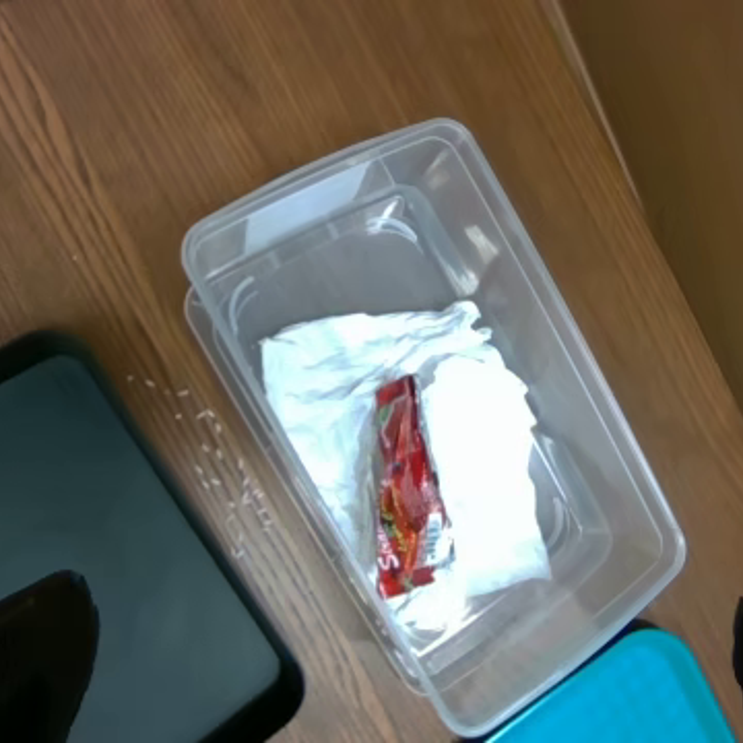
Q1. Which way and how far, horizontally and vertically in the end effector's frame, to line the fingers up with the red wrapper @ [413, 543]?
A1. 0.1 inches to the left, 8.0 inches down

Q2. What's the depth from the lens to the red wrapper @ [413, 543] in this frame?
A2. about 16.2 inches

